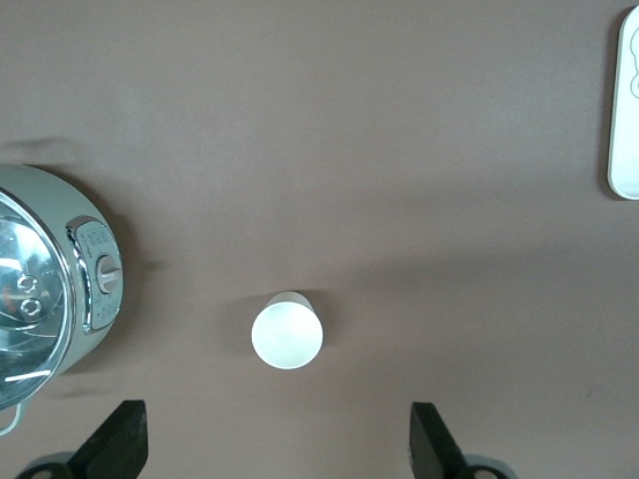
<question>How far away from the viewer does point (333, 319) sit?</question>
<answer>56.7 cm.</answer>
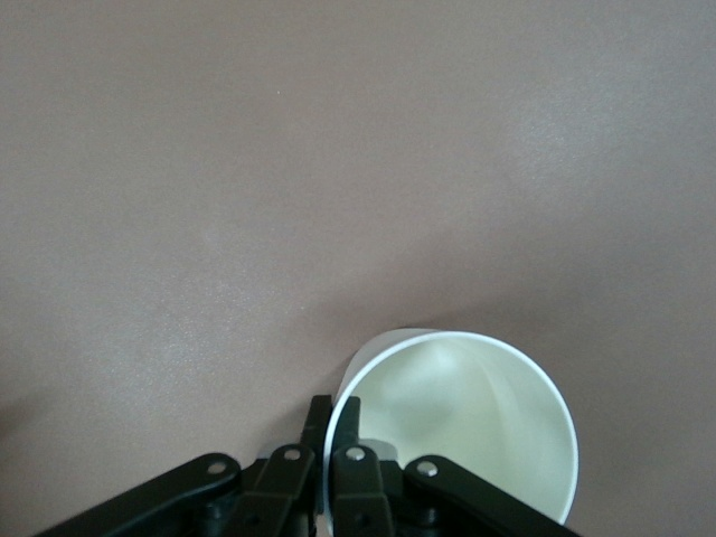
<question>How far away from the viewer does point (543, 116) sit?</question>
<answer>22.4 cm.</answer>
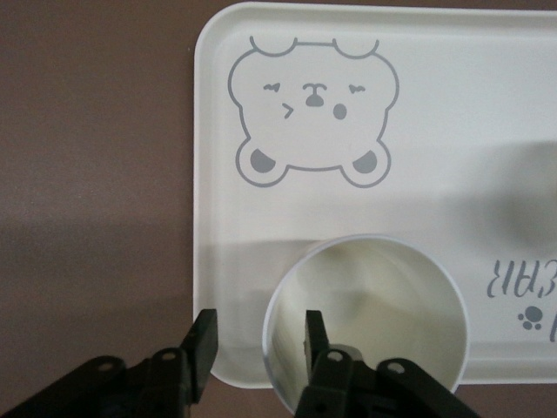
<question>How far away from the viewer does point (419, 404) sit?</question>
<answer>9.2 cm.</answer>
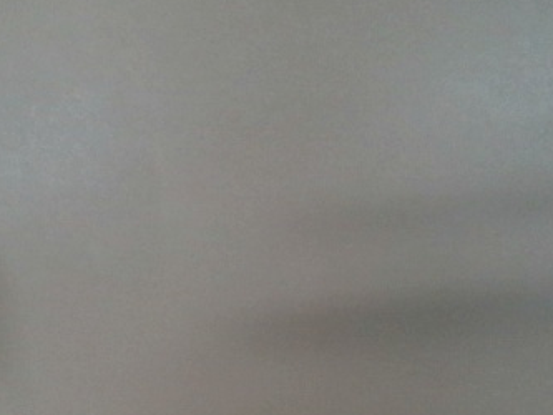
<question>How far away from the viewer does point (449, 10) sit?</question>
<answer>55.7 cm.</answer>
